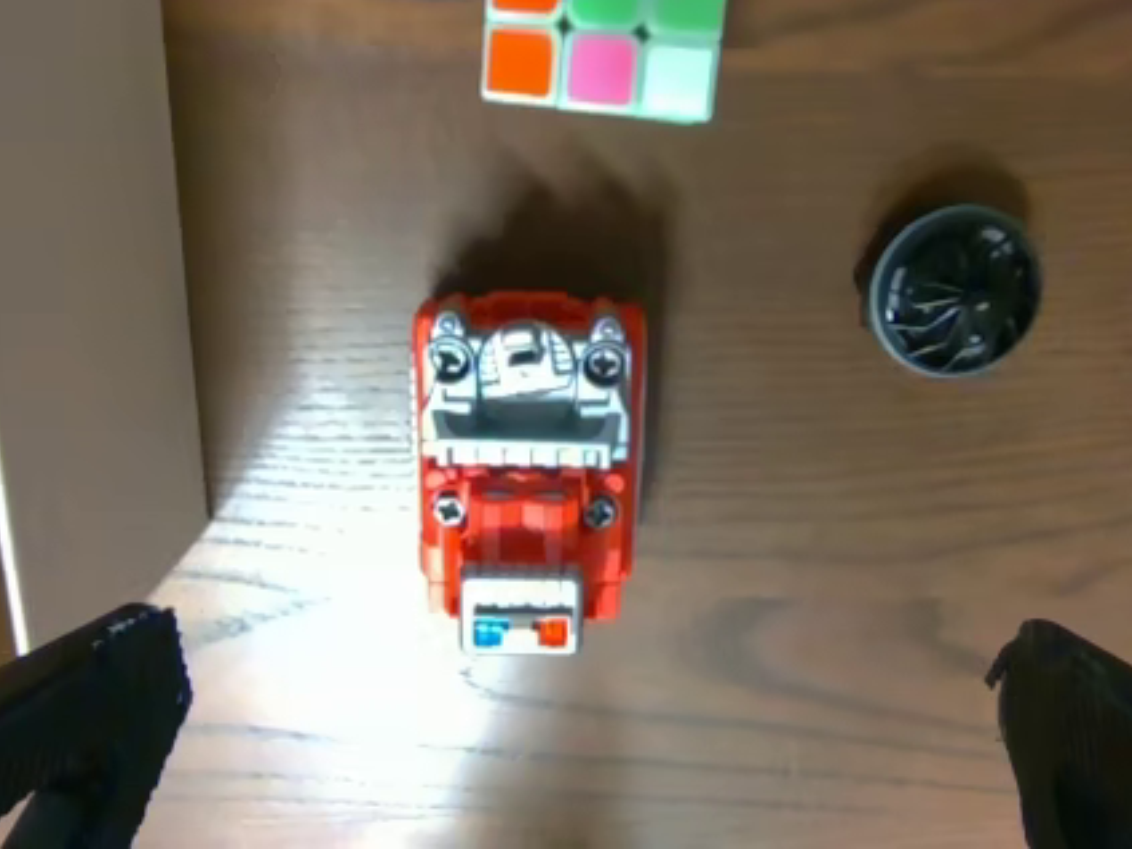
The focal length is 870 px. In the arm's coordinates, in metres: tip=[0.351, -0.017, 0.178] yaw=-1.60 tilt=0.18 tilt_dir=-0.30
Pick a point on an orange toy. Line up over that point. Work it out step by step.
Orange toy: at (531, 357)
Going straight down, the gripper lands at: (558, 365)
Error right in the picture ≈ -0.007 m
Error up in the picture ≈ 0.003 m
Picture right, in the arm's axes = (cos(yaw), sin(yaw)) = (cos(-1.60), sin(-1.60)) = (-0.029, -1.000)
Picture up, in the arm's axes = (-sin(yaw), cos(yaw)) = (1.000, -0.029)
Move = error right × picture right + error up × picture up = -0.007 × (-0.029, -1.000) + 0.003 × (1.000, -0.029) = (0.003, 0.007) m
Target = tip + move = (0.351, -0.017) + (0.003, 0.007) = (0.354, -0.010) m
Distance to move = √(0.003² + 0.007²) = 0.008 m
Lined up before moving (within 0.02 m)? 0.008 < 0.02, so yes
